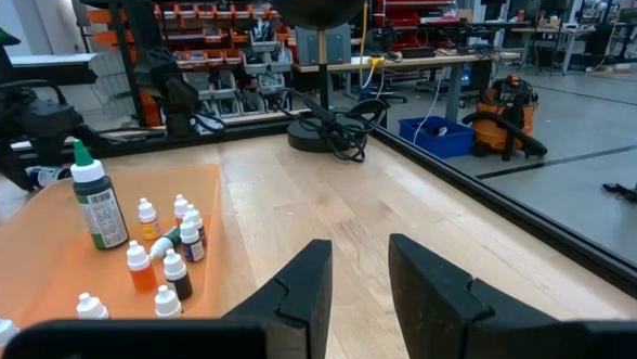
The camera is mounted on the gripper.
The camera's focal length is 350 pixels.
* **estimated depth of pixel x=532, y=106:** 2523 millimetres
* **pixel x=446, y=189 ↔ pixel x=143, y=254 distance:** 380 millimetres
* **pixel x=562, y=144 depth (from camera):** 2784 millimetres
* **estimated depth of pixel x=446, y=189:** 483 millimetres
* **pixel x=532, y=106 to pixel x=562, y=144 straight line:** 555 millimetres
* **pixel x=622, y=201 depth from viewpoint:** 1975 millimetres
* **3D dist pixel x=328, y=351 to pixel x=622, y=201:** 2472 millimetres
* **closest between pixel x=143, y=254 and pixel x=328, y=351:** pixel x=328, y=351
